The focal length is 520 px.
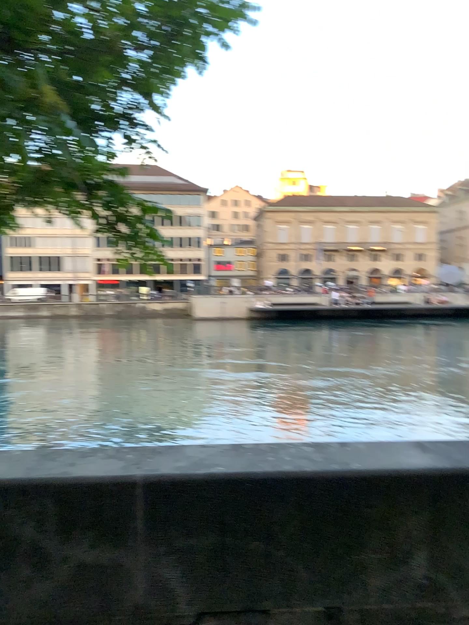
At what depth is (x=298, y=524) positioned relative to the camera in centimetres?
223

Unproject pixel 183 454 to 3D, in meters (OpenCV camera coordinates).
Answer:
(-0.23, 0.67, 2.34)

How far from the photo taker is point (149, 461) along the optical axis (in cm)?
231

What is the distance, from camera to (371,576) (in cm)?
226

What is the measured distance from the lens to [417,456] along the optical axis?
2277mm

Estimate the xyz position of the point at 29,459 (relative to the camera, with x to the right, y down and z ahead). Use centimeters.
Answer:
(-91, 68, 229)

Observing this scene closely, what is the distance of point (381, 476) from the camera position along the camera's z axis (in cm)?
226

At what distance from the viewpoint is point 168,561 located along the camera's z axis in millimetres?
2211

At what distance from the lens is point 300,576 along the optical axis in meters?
2.24

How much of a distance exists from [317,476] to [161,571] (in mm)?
783

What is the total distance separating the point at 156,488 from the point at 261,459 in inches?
18.8

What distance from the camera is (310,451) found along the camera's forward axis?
2.33m

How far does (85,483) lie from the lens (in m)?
2.18

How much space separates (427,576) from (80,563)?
4.95 feet

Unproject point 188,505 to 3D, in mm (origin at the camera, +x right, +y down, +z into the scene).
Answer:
(-195, 856, 2211)
